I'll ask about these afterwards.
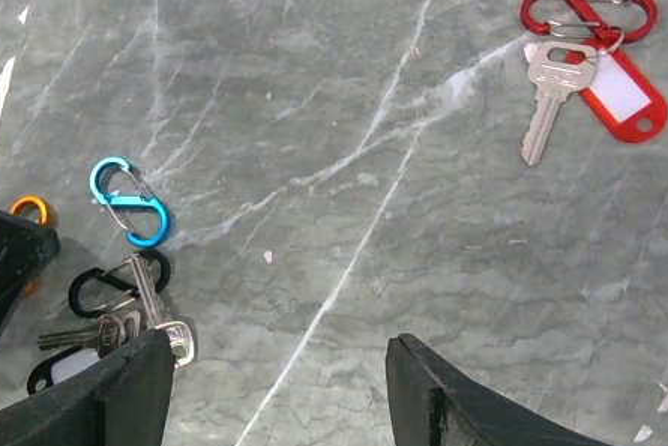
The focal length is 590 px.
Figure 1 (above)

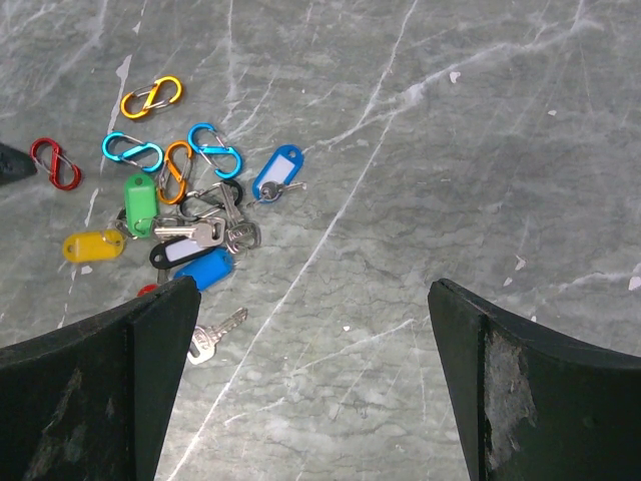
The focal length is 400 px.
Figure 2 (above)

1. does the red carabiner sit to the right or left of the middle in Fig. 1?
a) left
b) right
b
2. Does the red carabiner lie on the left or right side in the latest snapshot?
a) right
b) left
b
